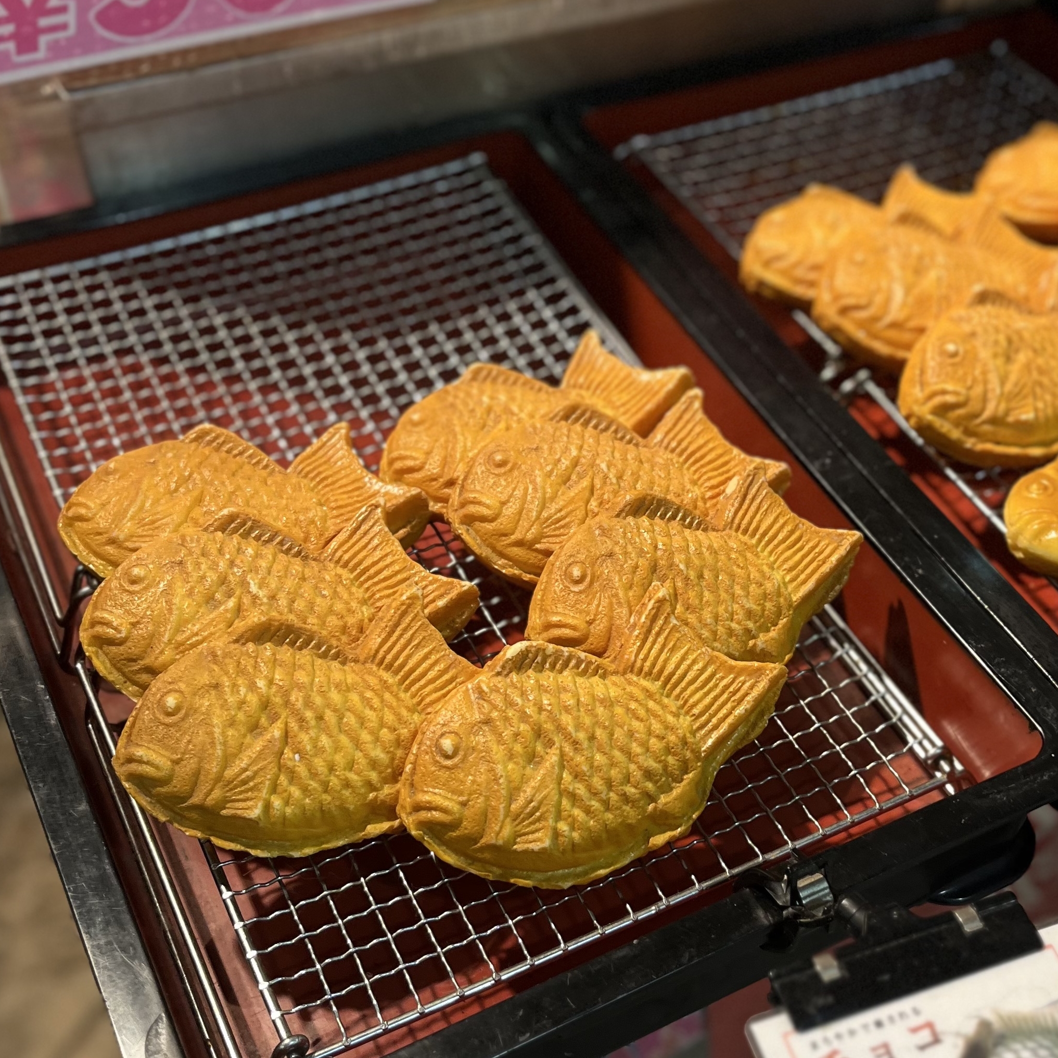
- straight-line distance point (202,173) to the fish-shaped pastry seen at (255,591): 13.7 inches
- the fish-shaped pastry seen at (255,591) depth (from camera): 30.3 inches
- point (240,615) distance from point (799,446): 10.6 inches
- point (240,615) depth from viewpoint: 30.1 inches
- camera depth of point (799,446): 35.3 inches
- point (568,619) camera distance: 30.8 inches
